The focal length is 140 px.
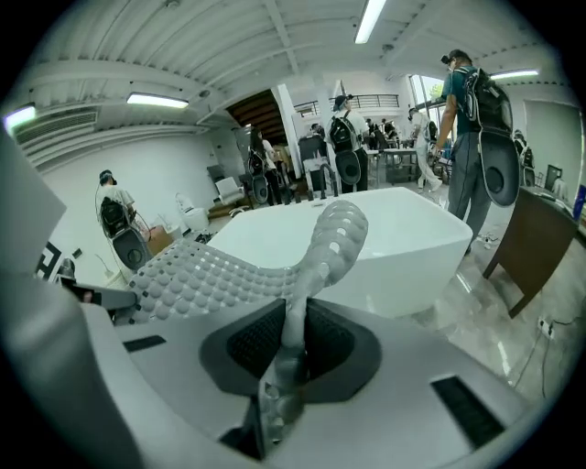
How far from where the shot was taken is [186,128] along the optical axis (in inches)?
93.57

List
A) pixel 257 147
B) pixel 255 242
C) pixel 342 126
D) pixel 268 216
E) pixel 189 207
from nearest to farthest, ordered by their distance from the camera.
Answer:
pixel 255 242
pixel 268 216
pixel 342 126
pixel 257 147
pixel 189 207

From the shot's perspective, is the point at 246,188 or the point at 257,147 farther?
the point at 246,188

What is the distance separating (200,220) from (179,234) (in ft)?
2.20

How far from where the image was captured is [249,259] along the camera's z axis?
0.61 m

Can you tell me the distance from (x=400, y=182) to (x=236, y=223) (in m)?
3.57

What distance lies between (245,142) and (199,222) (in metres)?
2.20

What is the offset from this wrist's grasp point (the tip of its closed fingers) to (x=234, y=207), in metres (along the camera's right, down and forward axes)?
(-1.506, -0.660, 3.222)

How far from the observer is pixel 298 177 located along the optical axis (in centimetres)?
328.4

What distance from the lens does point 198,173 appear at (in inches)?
127.50

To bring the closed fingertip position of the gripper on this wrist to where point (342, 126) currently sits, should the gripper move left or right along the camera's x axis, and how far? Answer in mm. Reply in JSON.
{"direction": "right", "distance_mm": 582}

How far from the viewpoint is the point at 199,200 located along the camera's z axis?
327.7 centimetres

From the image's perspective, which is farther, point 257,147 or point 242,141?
point 242,141

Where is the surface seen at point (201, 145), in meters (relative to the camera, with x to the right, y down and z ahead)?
(-2.764, -2.577, 3.284)

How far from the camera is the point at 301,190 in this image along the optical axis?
3.11 m

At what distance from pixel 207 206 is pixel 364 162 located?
3965 mm

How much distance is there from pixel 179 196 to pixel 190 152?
138.0 centimetres

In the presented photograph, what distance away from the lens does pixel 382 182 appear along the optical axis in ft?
9.55

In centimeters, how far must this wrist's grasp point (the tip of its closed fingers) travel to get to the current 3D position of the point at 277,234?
66.1

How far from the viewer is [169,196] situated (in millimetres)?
2430

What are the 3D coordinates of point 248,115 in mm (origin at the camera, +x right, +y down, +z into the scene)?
(-1250, -3156, 3027)

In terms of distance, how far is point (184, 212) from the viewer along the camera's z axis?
2.72 meters

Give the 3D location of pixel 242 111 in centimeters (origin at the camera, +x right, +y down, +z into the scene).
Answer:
(-137.3, -316.1, 283.2)

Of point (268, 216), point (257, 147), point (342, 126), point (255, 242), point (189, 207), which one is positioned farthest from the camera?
point (189, 207)

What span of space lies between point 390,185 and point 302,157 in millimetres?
2120

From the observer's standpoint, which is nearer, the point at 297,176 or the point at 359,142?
the point at 359,142
